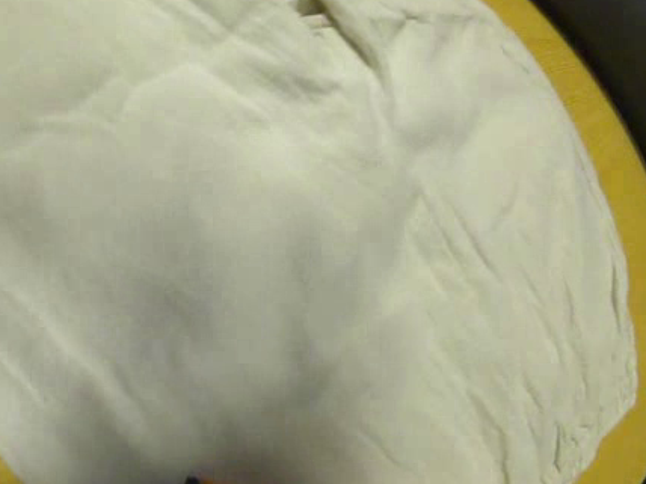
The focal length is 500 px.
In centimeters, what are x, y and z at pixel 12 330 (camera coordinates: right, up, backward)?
(-8.9, -3.0, -11.9)

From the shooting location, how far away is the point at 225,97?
18.2 cm

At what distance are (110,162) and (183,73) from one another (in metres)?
0.056

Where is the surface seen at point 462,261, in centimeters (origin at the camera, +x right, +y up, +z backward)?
(6.9, -0.8, -22.7)

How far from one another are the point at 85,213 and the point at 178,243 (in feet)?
0.106

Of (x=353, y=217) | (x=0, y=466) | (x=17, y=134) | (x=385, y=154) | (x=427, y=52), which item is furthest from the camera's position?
(x=427, y=52)

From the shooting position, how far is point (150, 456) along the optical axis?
0.434 feet

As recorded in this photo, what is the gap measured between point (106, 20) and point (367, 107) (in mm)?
122

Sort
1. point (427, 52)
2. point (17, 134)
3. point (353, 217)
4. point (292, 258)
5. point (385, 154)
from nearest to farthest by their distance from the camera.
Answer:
point (17, 134) < point (292, 258) < point (353, 217) < point (385, 154) < point (427, 52)

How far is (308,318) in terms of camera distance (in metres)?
0.171

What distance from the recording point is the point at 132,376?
5.30 inches

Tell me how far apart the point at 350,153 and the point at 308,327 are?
0.085 metres

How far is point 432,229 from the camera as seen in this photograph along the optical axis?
0.221 metres

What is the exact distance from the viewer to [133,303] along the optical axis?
0.140 meters

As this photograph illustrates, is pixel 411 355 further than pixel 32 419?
Yes

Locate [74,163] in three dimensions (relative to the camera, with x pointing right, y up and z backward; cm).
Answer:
(-7.8, 3.1, -14.1)

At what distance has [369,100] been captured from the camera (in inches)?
9.02

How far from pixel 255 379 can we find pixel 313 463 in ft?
0.143

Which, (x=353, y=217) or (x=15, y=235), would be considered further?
(x=353, y=217)

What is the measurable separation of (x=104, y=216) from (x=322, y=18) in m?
0.170

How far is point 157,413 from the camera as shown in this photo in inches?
5.37

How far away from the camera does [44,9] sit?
156 millimetres
